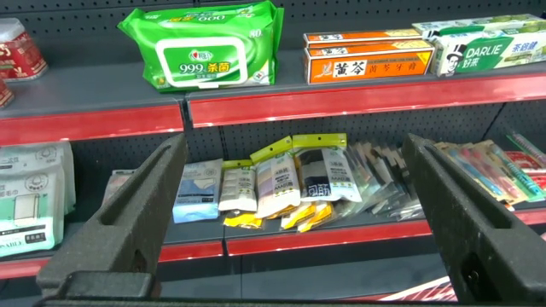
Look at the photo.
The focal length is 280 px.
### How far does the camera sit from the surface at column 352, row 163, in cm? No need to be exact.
80 cm

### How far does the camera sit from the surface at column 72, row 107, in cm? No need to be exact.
42 cm

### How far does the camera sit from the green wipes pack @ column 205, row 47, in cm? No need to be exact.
37 cm

